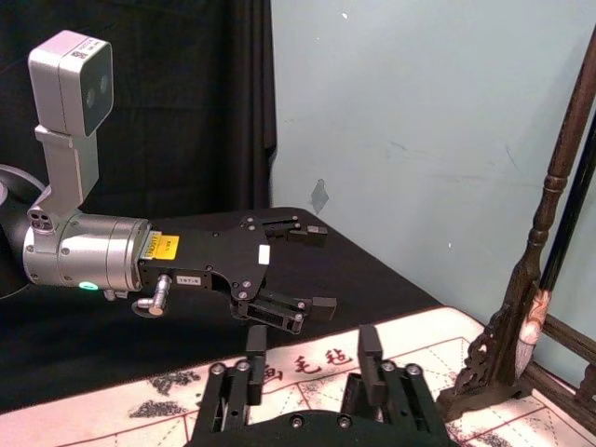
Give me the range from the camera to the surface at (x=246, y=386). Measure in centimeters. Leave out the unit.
12.7
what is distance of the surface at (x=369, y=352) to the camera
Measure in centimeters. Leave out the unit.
14.3
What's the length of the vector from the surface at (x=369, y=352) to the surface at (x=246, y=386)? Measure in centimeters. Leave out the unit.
4.9
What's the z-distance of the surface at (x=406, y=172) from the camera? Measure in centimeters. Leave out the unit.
53.6
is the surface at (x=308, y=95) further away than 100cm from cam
No.
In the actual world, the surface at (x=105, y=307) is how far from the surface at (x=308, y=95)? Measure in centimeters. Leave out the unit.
55.1
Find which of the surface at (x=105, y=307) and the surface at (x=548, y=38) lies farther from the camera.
surface at (x=105, y=307)
